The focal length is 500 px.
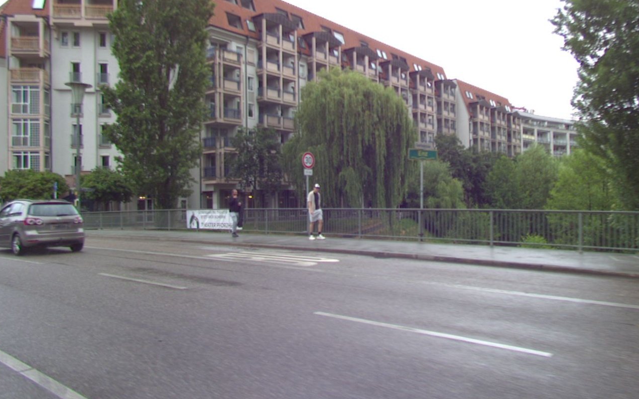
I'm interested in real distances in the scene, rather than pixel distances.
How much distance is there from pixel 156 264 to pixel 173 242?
7039 millimetres

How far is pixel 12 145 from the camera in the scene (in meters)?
45.5

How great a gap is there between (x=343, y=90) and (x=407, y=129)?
7036 mm

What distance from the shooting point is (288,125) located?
2141 inches

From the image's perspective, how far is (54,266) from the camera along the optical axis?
1184 centimetres

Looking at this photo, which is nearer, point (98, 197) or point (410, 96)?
point (98, 197)

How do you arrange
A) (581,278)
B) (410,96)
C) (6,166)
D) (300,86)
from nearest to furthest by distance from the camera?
(581,278)
(6,166)
(300,86)
(410,96)

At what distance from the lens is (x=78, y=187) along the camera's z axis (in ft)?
136

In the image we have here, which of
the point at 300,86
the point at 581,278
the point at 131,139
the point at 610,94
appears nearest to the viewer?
the point at 581,278

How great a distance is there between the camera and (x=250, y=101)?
52280mm

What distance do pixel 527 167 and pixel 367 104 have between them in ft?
130

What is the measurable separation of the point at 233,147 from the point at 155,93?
1437 centimetres

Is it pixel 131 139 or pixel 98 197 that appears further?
pixel 98 197

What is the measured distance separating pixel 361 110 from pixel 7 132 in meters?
30.5

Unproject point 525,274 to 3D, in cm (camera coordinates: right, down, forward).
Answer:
(398, 141, 945)

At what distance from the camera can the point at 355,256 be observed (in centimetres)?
1308

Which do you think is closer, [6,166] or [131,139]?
[131,139]

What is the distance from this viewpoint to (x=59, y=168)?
155 ft

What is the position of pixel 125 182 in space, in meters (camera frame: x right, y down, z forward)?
(-13.45, -1.21, 36.28)

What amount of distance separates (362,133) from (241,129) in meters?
10.6

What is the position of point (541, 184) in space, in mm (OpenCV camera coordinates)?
(32970, -2201, 72117)

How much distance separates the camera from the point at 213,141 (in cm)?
4809

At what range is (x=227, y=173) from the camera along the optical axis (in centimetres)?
4851
